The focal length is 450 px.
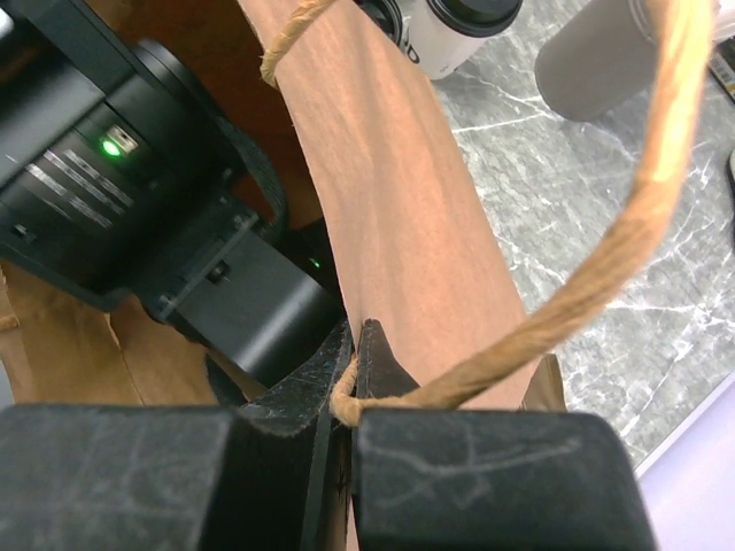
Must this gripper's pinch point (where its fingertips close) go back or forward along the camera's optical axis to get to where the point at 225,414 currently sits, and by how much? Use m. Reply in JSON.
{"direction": "back", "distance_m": 0.115}

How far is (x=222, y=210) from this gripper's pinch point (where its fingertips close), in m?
0.072

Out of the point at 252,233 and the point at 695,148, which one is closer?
the point at 252,233

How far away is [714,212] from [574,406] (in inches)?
12.01

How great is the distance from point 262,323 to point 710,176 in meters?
0.621

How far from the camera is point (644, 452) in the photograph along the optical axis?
498 mm

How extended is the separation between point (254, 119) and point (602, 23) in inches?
12.81

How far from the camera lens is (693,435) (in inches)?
20.32

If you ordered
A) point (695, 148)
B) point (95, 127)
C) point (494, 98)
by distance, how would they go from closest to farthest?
point (95, 127)
point (494, 98)
point (695, 148)

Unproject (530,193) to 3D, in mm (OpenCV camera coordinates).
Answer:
(168, -87, 492)

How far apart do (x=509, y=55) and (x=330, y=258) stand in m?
0.384

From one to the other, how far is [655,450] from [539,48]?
473 mm

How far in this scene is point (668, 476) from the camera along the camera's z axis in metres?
0.505

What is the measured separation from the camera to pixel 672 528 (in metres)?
0.460

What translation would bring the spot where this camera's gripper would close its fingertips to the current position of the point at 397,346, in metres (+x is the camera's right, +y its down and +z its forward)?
(0.013, 0.007, 0.009)

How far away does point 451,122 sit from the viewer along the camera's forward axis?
47.8 cm

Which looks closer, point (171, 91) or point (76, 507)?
point (76, 507)

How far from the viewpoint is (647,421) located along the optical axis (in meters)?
0.502

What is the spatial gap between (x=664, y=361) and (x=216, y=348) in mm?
536

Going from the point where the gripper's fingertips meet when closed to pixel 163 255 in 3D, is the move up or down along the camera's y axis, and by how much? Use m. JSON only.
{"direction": "up", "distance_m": 0.025}

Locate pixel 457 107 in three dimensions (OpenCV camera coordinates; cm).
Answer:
(8.7, -17.7, 48.2)

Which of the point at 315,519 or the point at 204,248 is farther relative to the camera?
the point at 204,248

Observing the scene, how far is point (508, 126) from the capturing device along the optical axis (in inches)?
19.42

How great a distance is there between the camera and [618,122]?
527 mm

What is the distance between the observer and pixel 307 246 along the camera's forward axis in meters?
0.241

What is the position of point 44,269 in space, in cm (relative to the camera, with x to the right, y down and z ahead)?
(-10.6, -0.1, 14.2)

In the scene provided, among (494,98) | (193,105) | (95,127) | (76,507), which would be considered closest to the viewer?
(76,507)
